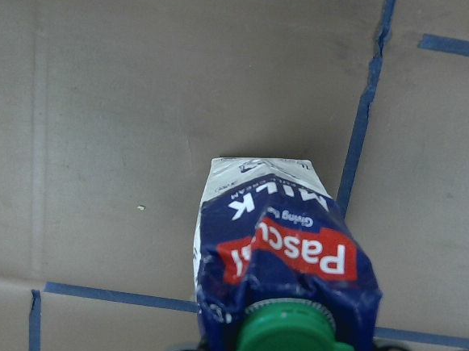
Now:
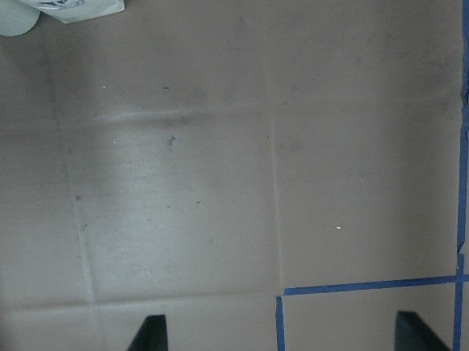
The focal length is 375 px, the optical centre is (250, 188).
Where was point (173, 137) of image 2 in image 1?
out of view
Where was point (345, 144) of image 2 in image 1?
[168, 74]
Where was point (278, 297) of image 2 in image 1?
[35, 291]
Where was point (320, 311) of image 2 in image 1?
[97, 325]
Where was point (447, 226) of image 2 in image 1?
hidden
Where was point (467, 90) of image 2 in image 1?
[385, 31]
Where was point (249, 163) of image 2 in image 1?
[5, 67]
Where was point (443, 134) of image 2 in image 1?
[331, 97]
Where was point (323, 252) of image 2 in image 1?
[112, 239]
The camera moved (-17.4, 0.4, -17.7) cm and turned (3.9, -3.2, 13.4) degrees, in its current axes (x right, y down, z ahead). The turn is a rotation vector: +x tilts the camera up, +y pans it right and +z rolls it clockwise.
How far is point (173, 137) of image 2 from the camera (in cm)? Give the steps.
In image 1: out of view, so can't triangulate
Depth ≈ 45.4 cm
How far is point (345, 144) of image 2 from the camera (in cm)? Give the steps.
In image 1: (168, 74)
Lens distortion: small
With the camera's turn undone = (168, 74) rotated by (-3.9, 3.2, -13.4) degrees = (170, 121)
Disparity in x = 170 - 345 = -175 px
Pixels from centre = 170 - 250 = -80 px
Depth = (focal length × move right - pixels from centre × move ahead) / disparity = (375 × (-17.4) - (-80) × (-17.7)) / (-175) = (-6525 - 1416) / (-175) = -7941 / (-175) = 45.4 cm
